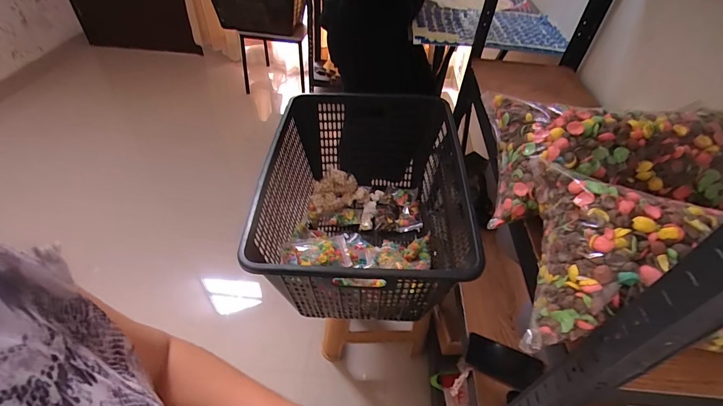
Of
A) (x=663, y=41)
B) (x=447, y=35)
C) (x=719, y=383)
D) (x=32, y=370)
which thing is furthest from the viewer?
(x=447, y=35)

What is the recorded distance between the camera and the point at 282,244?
2.650 ft

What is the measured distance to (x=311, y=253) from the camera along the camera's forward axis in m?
0.74

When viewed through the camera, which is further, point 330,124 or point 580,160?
point 330,124

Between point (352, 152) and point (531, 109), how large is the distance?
642 mm

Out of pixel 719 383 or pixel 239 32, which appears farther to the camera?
pixel 239 32

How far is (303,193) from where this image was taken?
1015 millimetres

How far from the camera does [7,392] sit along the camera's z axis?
0.517 ft

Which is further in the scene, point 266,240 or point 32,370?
point 266,240

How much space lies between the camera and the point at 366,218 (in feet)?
3.42

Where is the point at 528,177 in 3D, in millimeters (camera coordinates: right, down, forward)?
(241, -36, 511)

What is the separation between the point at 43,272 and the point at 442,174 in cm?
114.0

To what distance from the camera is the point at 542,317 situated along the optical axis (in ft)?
1.33

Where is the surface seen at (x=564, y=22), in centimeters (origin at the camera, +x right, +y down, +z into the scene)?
(69.4, -61.9, 121.0)

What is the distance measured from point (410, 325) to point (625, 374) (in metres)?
0.81

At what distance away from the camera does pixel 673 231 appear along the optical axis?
367 mm

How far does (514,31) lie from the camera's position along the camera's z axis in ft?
3.75

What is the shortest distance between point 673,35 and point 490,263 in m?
0.68

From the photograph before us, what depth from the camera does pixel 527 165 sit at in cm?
51.2

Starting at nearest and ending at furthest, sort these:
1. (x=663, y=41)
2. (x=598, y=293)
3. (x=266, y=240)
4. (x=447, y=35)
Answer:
(x=598, y=293) → (x=266, y=240) → (x=663, y=41) → (x=447, y=35)

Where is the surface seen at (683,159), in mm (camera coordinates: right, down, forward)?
(445, -60, 489)

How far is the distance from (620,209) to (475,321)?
555 mm

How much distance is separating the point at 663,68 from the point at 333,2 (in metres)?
0.95
